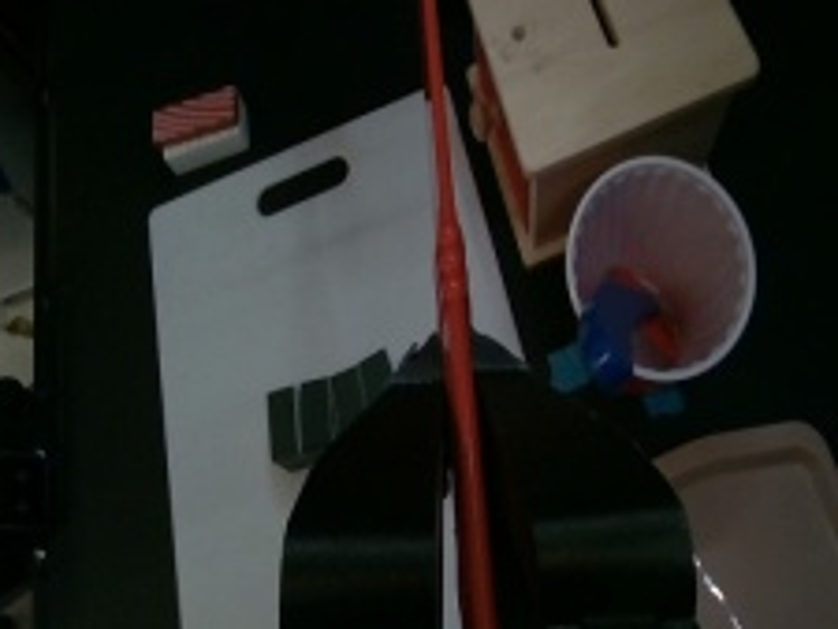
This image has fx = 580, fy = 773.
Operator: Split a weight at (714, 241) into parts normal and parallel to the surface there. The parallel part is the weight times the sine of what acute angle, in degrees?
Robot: 82 deg
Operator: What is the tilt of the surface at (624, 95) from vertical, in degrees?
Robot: 88 deg
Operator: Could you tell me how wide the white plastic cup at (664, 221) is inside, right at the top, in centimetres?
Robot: 9 centimeters
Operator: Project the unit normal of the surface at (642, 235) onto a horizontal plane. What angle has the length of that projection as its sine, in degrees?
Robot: 83 deg
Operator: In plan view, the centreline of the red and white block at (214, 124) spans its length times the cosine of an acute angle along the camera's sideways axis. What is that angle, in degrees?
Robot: 9 deg
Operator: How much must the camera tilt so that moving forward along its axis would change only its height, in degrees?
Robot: 23 deg
